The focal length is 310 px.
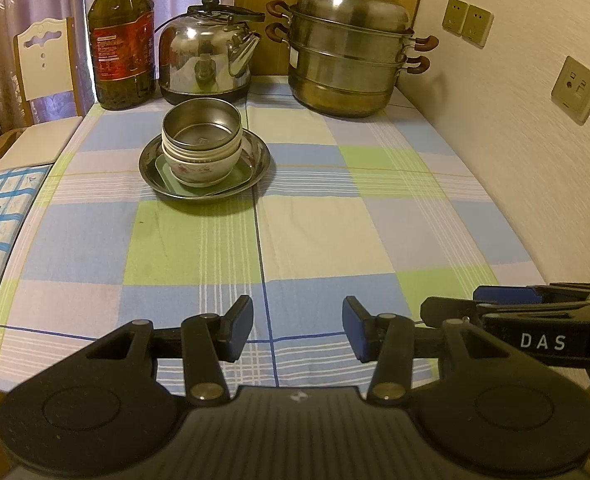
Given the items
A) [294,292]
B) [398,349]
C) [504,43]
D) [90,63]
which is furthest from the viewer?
[90,63]

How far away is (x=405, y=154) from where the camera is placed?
590mm

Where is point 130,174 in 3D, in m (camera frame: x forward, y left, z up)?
(0.463, 0.278, 0.108)

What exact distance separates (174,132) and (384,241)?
0.348 m

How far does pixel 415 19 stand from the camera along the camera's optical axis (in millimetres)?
678

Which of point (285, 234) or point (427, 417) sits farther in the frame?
point (285, 234)

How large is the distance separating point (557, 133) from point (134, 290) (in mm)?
675

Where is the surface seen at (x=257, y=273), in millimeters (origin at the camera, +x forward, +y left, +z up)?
(378, 46, -41)

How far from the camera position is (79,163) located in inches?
18.23

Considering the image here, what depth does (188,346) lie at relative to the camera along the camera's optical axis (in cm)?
8.1

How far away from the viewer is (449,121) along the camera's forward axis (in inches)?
25.43

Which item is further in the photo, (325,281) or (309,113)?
(309,113)

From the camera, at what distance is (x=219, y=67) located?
1.883ft

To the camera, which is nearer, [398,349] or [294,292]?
[398,349]

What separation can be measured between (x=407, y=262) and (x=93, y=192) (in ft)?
1.629

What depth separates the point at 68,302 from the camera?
1.002 ft

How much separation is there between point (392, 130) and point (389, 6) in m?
0.283

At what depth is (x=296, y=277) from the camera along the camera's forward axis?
1.241 feet

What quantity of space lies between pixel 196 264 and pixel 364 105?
491 millimetres

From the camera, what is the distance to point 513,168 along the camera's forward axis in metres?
0.477

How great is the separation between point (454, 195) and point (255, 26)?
602 mm

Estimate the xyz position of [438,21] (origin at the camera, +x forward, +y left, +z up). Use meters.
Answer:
(0.591, -0.373, 0.559)

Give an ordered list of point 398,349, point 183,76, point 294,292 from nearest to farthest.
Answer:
point 398,349 → point 294,292 → point 183,76
